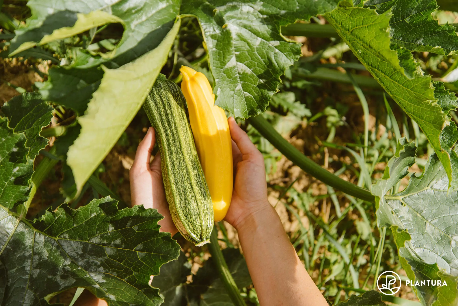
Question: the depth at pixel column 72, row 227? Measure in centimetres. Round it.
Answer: 54 centimetres

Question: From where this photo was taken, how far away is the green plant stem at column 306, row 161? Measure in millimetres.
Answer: 666 millimetres

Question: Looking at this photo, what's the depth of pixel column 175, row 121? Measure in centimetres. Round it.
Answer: 63 centimetres

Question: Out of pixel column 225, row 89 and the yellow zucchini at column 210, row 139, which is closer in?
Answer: Pixel column 225, row 89

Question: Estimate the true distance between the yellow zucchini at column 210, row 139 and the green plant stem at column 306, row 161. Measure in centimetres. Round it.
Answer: 15 centimetres

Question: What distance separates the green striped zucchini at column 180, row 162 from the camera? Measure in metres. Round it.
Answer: 0.62 metres

